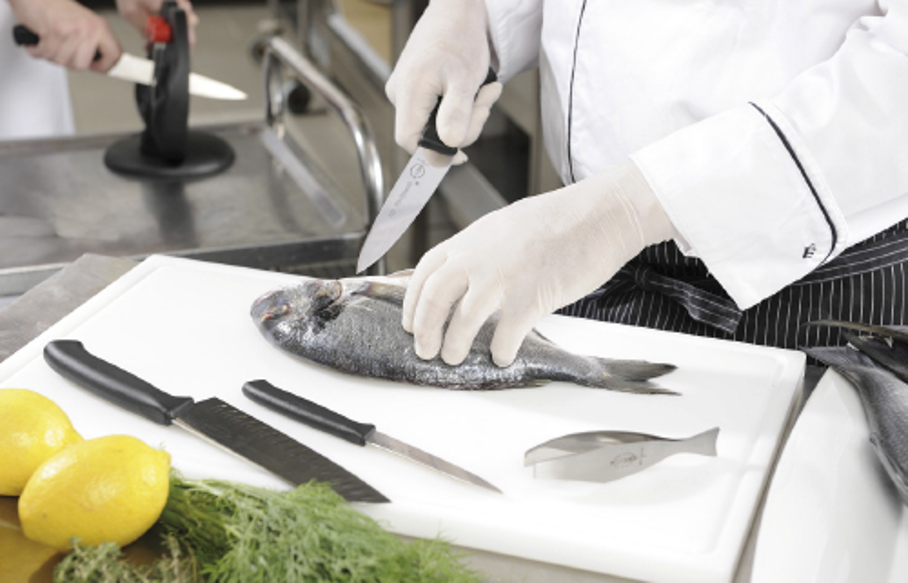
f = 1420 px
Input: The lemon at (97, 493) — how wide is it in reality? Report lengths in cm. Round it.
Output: 6cm
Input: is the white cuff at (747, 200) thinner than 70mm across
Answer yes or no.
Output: no
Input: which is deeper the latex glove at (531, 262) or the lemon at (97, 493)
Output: the latex glove
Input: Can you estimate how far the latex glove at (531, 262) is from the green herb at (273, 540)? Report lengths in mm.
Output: 288mm
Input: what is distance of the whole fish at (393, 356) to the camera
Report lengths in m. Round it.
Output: 1.05m
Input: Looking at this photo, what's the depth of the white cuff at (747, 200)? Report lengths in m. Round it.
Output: 1.00m
